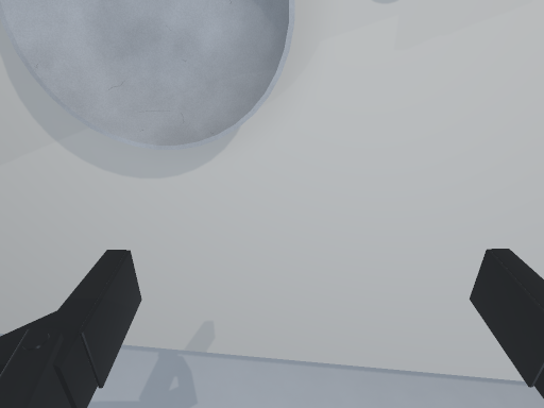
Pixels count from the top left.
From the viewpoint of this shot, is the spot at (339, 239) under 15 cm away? no
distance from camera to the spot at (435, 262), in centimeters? about 31.1 cm
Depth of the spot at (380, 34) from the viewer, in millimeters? about 223 mm
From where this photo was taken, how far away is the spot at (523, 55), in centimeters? about 22.9 cm
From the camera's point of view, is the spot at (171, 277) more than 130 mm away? yes
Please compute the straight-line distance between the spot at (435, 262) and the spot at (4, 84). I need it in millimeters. about 349 mm
